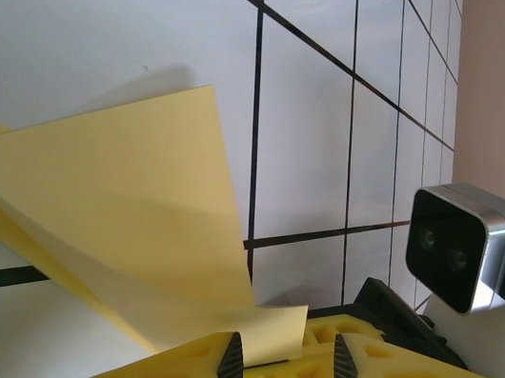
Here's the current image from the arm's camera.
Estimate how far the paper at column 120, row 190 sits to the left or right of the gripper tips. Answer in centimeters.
Left by 4.8 centimeters
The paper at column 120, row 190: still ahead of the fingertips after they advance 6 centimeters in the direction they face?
No
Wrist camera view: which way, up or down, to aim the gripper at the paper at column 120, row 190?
Up
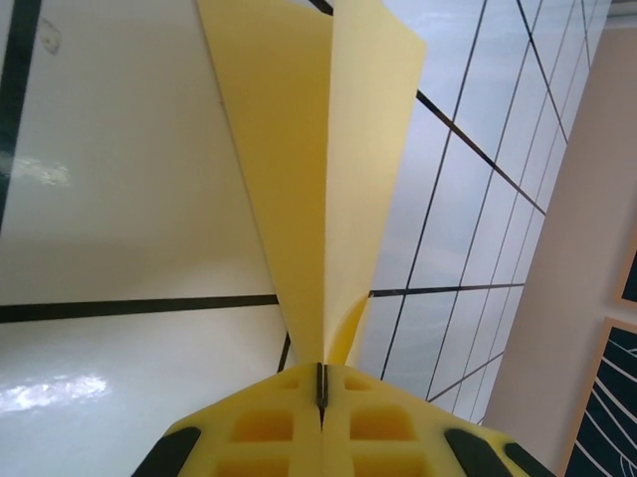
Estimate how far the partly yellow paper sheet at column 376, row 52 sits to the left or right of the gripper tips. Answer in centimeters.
Right by 2.1 centimeters
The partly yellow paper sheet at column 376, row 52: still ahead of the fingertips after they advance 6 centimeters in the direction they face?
Yes
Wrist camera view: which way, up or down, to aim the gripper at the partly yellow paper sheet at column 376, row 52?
Up
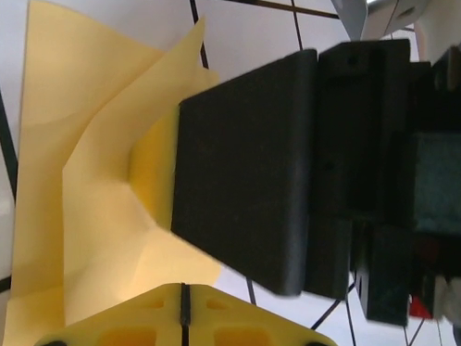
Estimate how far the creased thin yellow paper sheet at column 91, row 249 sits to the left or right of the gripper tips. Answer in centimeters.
Left by 3.3 centimeters
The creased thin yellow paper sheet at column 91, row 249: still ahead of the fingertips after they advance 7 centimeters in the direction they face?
No
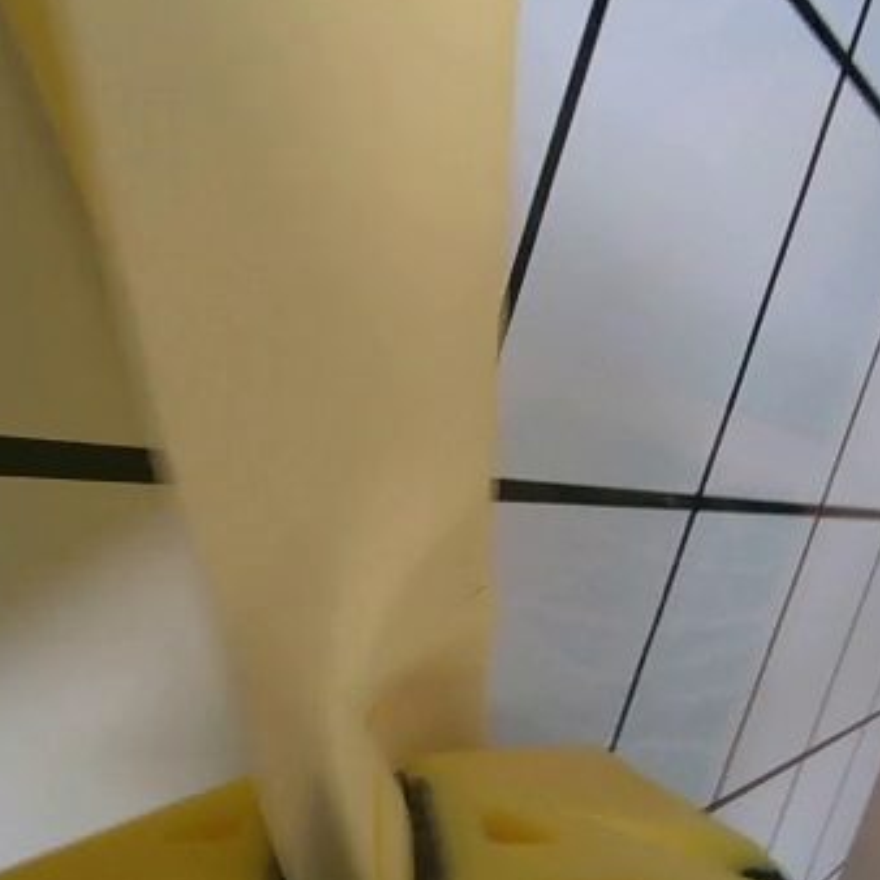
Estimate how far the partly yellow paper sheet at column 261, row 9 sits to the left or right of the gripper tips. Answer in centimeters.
Left by 1.0 centimeters
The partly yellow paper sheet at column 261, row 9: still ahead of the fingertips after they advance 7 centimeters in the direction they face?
No
